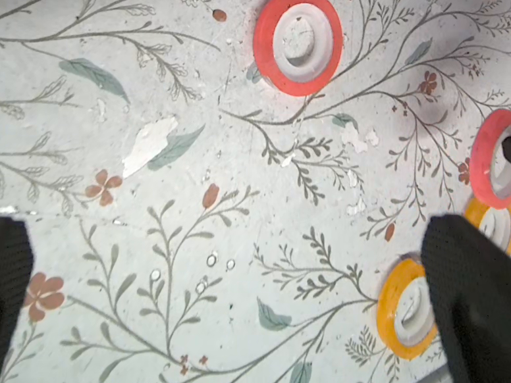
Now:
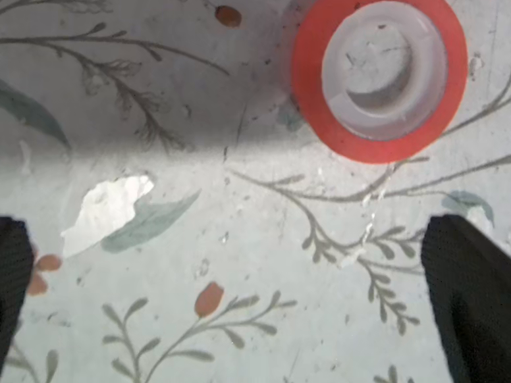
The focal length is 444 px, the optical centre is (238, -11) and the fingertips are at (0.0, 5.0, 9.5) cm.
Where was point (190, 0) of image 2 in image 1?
[199, 6]
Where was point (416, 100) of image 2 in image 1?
[318, 60]
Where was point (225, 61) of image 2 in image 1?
[218, 42]
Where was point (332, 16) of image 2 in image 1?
[276, 13]
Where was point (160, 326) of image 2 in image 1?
[182, 218]
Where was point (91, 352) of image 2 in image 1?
[140, 242]
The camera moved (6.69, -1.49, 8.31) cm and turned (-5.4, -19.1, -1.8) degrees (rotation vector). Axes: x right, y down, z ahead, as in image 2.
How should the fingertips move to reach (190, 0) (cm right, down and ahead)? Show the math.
Match in image 1: (199, 6)
Lens distortion: small
With the camera's turn undone = (199, 6) rotated by (5.4, 19.1, 1.8) degrees = (350, -35)
Parallax in x = 350 - 190 = 160 px
Pixels from centre = 350 - 238 = 112 px
Depth = (focal length * move right - pixels from centre * move ahead) / parallax = (444 * 6.69 - 112 * 8.31) / 160 = (2970.36 - 930.72) / 160 = 2039.64 / 160 = 12.7 cm
Right of the camera = (x - centre x) * depth / focal length = (190 - 238) * 12.7 / 444 = -1.4 cm
Down from the camera = (y - centre y) * depth / focal length = (0 - (-11)) * 12.7 / 444 = 0.3 cm
Offset = (right, down, depth) - fingertips = (-1.4, 0.3, 12.7) - (0.0, 5.0, 9.5) = (-1.4, -4.7, 3.2) cm
Between the fingers? no
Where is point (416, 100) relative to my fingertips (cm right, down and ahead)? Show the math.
Match in image 1: (318, 60)
Lens distortion: small
With the camera's turn undone = (318, 60) rotated by (5.4, 19.1, 1.8) degrees = (483, 29)
Parallax in y = 29 - 100 = -71 px
Pixels from centre = 29 - (-11) = 40 px
Depth = (focal length * move down - pixels from centre * move ahead) / parallax = (444 * (-1.49) - 40 * 8.31) / (-71) = (-661.56 - 332.4) / (-71) = -993.96 / (-71) = 14.0 cm
Right of the camera ≈ 5.7 cm
Down from the camera ≈ 3.3 cm
Offset = (right, down, depth) - fingertips = (5.7, 3.3, 14.0) - (0.0, 5.0, 9.5) = (5.7, -1.7, 4.5) cm
Between the fingers? no
